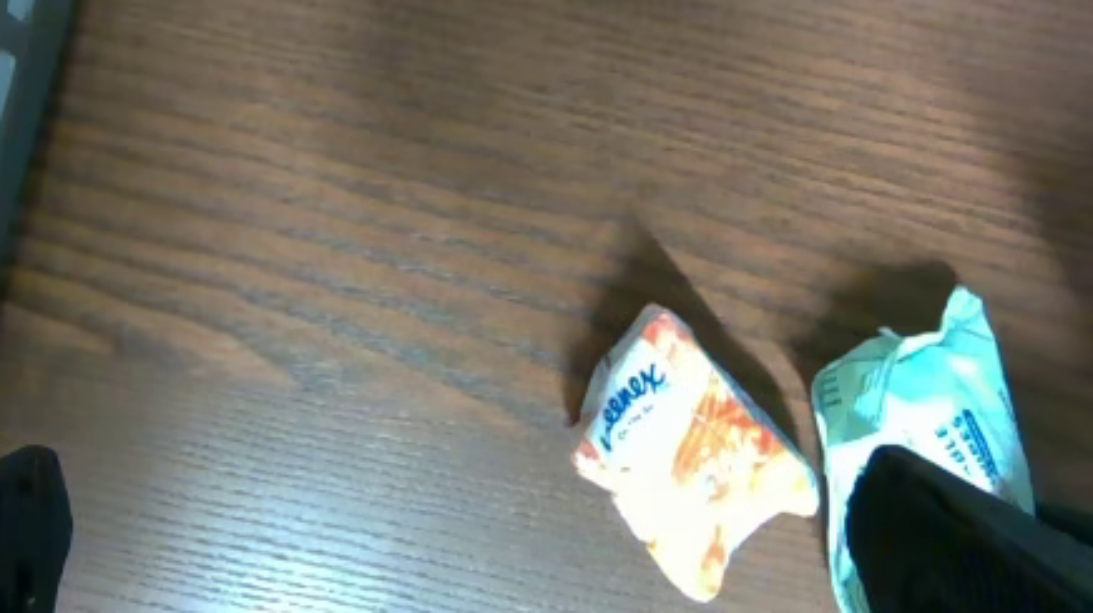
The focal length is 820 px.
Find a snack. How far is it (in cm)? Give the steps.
Pixel: (687, 453)
Endpoints: (601, 364), (750, 534)
Size in pixels = √((750 - 601)² + (534 - 364)²) = 226 px
Real size ≈ 6.0 cm
Depth = focal length · real size / size in pixels = 820 · 6.0 / 226 = 21.8 cm
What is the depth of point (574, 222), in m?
0.26
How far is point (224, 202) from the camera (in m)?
0.26
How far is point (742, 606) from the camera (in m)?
0.25
